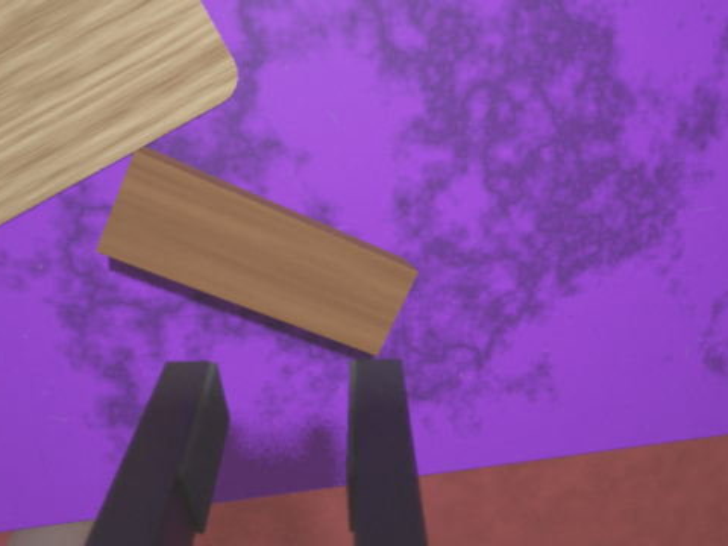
more distant: the spot at x=331, y=53 or the spot at x=580, y=385:
The spot at x=580, y=385.
depth difference (the spot at x=628, y=275 farther than the block at x=254, y=252):
2.1 inches.
the spot at x=94, y=416 depth from viewpoint:
8.5 inches.
sensor-to-spot at x=416, y=12 distance:
7.9 inches.
distance camera to the spot at x=401, y=203:
8.5 inches.
